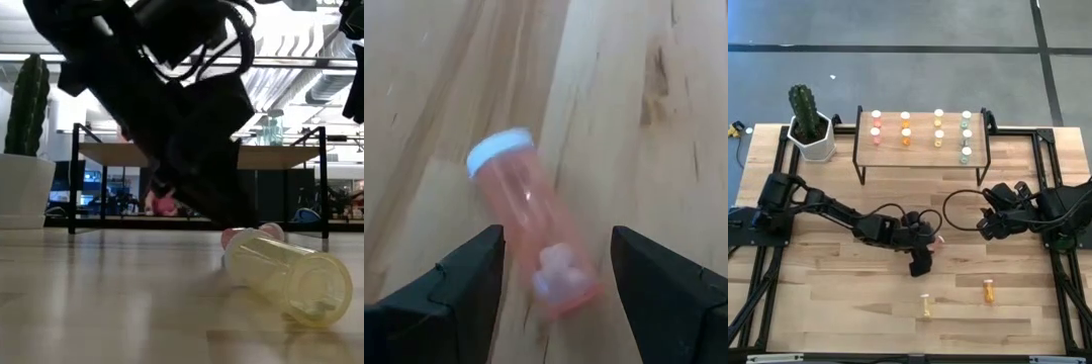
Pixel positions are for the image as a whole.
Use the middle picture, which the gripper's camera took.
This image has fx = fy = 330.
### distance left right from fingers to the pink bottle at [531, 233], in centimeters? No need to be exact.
Left: 1 centimetre

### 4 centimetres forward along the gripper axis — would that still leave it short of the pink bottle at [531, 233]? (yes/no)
No

